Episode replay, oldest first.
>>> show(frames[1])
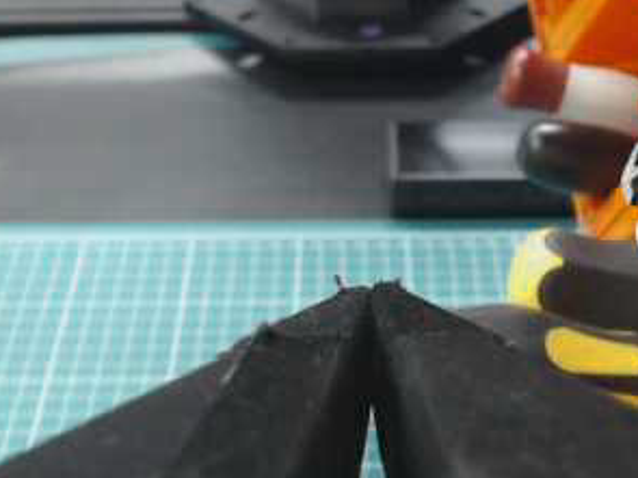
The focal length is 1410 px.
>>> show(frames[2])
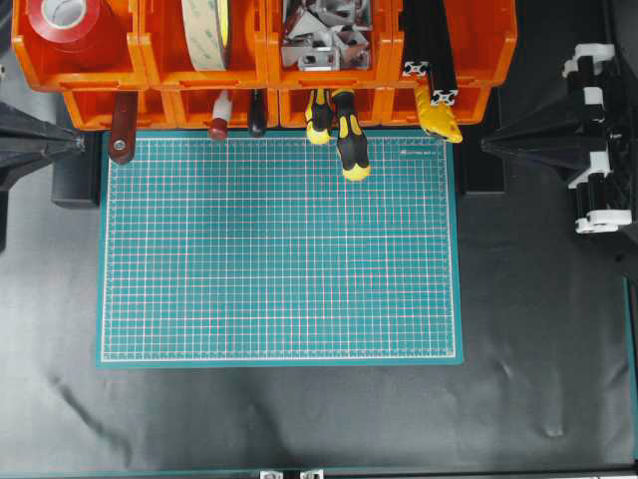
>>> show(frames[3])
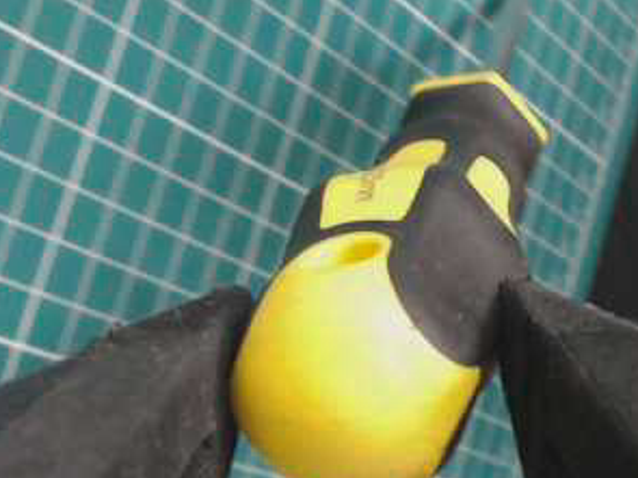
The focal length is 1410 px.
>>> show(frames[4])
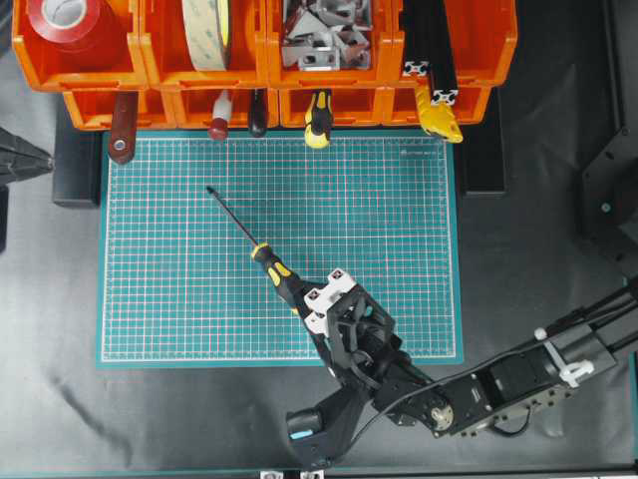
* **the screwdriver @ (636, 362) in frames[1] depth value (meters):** 0.291
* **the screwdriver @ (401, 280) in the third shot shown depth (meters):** 0.140
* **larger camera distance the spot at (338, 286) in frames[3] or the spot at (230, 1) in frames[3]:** spot at (230, 1) in frames[3]
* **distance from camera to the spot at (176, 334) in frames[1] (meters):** 0.557
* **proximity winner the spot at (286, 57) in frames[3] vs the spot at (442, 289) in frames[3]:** spot at (442, 289) in frames[3]
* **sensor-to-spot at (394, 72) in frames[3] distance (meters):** 0.310
